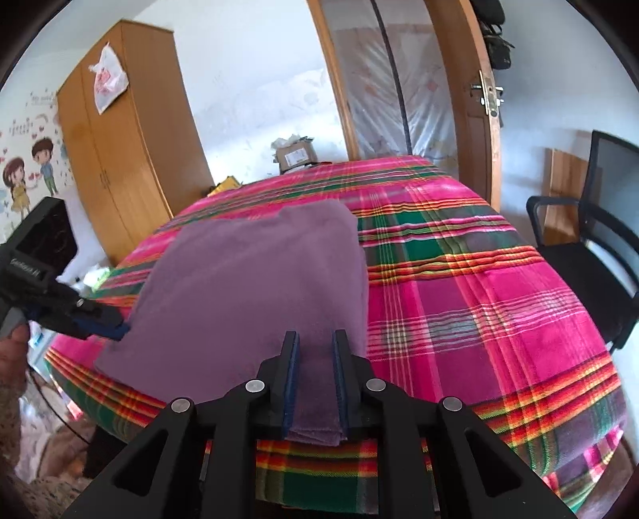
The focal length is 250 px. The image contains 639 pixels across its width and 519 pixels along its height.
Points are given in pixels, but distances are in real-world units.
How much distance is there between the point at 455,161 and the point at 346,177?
1.57 metres

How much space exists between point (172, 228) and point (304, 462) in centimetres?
64.8

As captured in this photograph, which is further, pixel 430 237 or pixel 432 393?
pixel 430 237

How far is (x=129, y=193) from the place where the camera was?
1039 mm

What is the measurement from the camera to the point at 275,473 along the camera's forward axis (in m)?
0.09

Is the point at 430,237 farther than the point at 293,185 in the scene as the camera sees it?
No

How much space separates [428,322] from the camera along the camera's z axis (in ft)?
0.51

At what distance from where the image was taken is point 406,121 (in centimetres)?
145.2

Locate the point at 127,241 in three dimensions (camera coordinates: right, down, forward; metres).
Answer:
(-1.242, -0.211, 1.231)

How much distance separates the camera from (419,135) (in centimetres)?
150.1

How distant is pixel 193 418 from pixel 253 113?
1.67 metres

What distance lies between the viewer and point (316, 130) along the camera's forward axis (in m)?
1.33

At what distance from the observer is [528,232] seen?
100.3cm

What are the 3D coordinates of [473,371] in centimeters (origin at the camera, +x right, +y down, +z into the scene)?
(8.9, 5.6, 11.5)

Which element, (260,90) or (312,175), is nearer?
(312,175)

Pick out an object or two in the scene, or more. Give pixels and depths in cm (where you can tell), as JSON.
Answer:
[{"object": "wooden wardrobe", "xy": [128, 160], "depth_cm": 92.7}, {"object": "cardboard box", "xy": [296, 154], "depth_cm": 131.3}, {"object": "black mesh chair", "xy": [579, 248]}, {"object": "folded purple cloth", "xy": [260, 280]}]

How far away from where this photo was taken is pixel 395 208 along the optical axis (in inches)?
12.61

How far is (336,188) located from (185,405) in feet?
1.50
